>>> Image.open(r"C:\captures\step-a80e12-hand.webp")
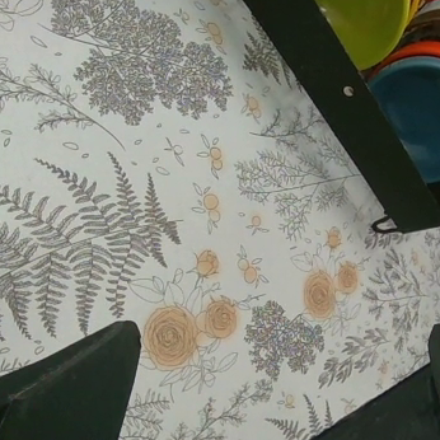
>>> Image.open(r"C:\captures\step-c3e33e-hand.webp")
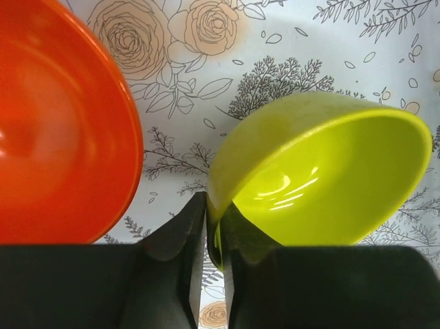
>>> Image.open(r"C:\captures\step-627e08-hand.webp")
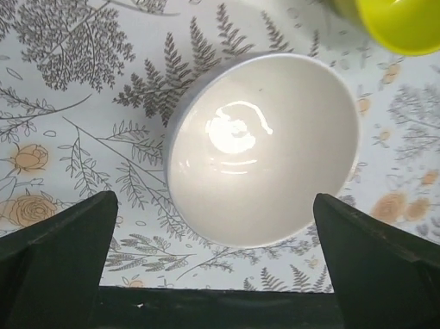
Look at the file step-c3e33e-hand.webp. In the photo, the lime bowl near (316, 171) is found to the right of the gripper.
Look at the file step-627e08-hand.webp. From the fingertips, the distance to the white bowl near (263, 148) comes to 109 mm.
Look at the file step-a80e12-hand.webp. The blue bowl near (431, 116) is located 358 mm from the end effector's fingertips.
